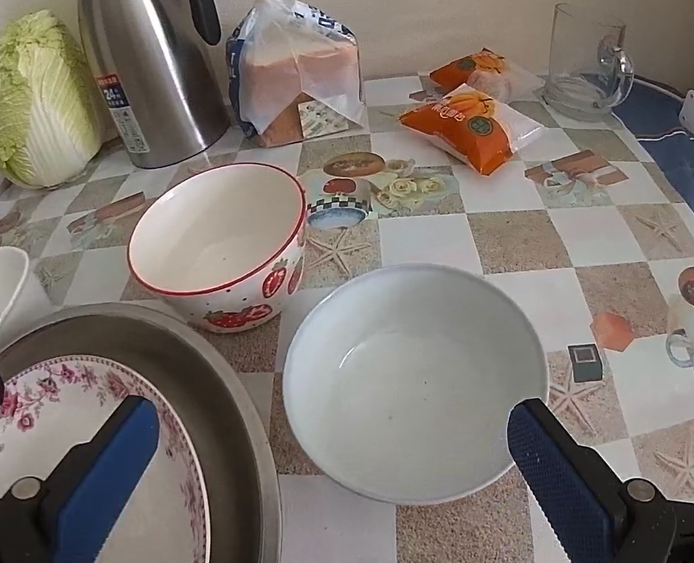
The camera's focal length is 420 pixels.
Q: what is distance of pixel (628,202) to the camera
A: about 29.7 cm
Q: How much is the distance from pixel (2,150) to pixel (484,133)?
A: about 50.2 cm
Q: How far back from the lens is the table at (459,231)?
A: about 29.7 cm
Q: the depth at pixel (482,331)?
A: about 19.9 cm
